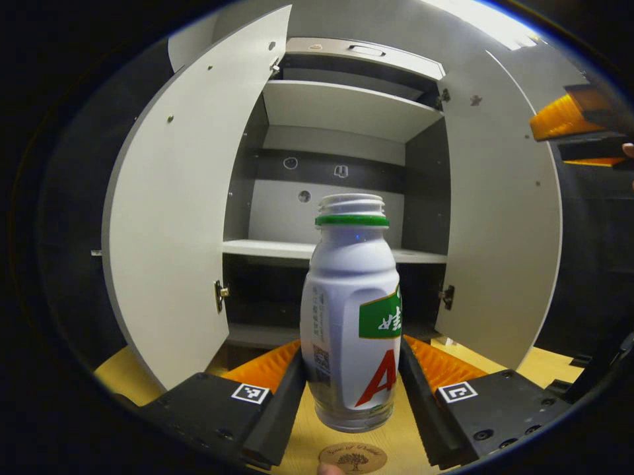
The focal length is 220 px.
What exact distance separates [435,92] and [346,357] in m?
0.760

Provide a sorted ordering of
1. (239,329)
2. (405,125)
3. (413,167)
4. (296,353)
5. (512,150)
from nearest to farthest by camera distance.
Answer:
(296,353), (512,150), (239,329), (405,125), (413,167)

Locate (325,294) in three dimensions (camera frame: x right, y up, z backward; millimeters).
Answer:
(4, -30, -94)

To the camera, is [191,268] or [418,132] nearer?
[191,268]

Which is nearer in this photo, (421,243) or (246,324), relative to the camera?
(246,324)

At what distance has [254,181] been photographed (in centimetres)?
63.2

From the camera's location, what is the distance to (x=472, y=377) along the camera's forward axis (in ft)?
0.192

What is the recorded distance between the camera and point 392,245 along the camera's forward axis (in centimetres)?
68.3

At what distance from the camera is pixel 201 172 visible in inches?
9.72

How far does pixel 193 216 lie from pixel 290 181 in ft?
1.474

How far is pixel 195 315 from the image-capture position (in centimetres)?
24.5

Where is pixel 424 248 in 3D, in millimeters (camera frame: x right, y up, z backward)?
(299, -34, -533)

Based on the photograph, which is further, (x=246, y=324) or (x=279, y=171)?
(x=279, y=171)

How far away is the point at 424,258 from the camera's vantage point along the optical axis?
1.297ft

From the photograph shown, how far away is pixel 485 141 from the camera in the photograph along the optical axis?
0.909 feet

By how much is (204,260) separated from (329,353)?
26.7cm

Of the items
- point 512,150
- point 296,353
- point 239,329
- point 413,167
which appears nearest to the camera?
point 296,353

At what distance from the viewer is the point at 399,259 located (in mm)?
391

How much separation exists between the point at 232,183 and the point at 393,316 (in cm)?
41.7

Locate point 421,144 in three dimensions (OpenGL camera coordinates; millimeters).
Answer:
(324, 352, -565)

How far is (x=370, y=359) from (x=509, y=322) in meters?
0.312

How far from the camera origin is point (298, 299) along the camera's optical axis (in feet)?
2.060

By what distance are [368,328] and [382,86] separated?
31.12 inches
